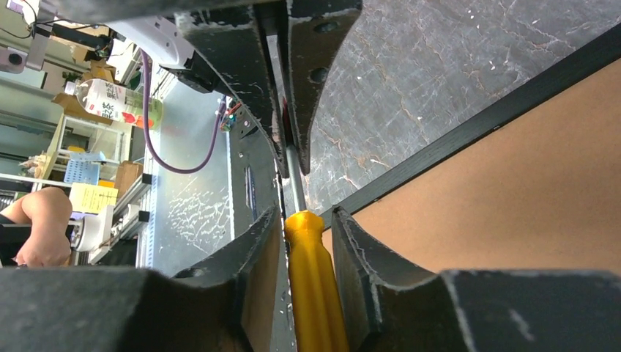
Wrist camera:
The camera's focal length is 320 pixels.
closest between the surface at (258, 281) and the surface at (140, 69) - The surface at (258, 281).
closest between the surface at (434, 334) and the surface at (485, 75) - The surface at (434, 334).
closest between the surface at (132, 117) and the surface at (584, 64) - The surface at (584, 64).
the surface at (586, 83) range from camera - 209 mm.
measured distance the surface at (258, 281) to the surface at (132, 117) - 923 mm.
